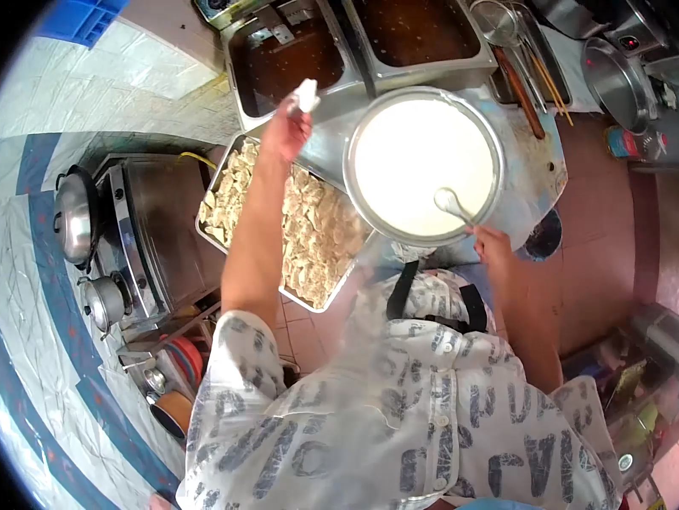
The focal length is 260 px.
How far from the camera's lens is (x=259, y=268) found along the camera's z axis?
14.33 inches

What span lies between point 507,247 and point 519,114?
1.454 ft

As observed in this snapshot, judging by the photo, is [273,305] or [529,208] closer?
[273,305]

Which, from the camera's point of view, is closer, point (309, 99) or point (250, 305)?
point (250, 305)

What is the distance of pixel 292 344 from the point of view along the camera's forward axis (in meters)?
1.705

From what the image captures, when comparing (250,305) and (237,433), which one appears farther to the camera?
(250,305)

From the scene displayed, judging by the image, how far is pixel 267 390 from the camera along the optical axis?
9.42 inches

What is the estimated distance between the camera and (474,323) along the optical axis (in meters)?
0.339

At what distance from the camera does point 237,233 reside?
0.369 meters

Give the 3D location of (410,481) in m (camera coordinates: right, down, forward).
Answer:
(0.055, 0.187, 0.149)

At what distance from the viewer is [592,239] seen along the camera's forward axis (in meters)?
1.206

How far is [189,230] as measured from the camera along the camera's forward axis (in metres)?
1.259

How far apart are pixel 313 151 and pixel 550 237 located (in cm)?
121.9

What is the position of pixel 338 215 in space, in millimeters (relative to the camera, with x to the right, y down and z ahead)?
(-4, -100, 657)

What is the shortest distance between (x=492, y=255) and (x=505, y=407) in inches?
11.53

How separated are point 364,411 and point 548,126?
32.72 inches

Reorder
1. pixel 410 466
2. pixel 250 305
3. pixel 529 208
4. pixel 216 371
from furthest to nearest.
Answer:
pixel 529 208 > pixel 250 305 > pixel 216 371 > pixel 410 466

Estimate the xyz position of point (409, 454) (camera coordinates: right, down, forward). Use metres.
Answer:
(0.059, 0.178, 0.177)

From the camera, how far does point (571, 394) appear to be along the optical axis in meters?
0.223

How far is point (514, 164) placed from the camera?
566 millimetres

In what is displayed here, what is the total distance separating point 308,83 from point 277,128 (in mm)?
102

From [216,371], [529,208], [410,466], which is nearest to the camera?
[410,466]

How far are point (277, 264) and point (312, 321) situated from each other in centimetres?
130.7
